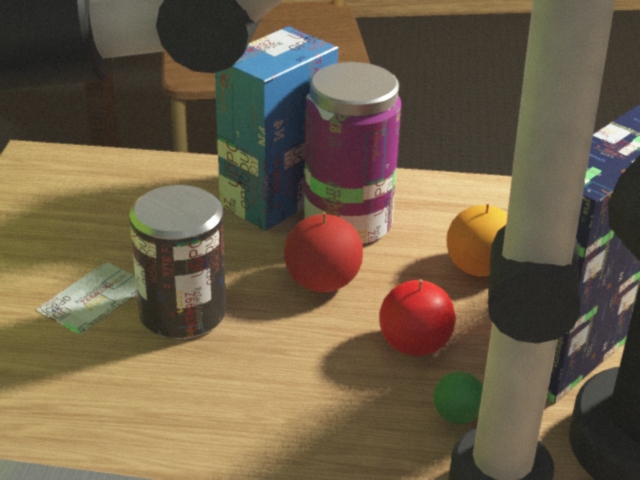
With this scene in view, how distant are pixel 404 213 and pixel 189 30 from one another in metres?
0.477

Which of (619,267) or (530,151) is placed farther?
(619,267)

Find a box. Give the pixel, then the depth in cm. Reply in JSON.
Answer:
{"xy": [267, 125], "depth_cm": 98.1}

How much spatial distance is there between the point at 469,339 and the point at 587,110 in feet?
1.211

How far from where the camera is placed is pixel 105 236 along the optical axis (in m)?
1.034

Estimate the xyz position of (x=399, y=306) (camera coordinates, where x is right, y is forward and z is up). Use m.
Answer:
(0.063, 0.878, -0.053)

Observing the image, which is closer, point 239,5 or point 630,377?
point 239,5

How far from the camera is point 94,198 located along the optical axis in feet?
3.562

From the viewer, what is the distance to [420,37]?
3.511 m

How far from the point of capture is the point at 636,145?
2.679 feet

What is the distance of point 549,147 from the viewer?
0.600m

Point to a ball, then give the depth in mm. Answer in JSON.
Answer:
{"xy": [458, 397], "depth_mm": 820}

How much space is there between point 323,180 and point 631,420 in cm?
35.3

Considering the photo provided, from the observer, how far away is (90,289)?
967 millimetres

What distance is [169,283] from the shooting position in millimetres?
878

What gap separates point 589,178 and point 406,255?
0.894 feet

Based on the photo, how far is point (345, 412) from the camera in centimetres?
85.2

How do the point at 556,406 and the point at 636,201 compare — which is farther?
the point at 556,406

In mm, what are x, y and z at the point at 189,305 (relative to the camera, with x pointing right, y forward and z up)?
(-106, 893, -53)
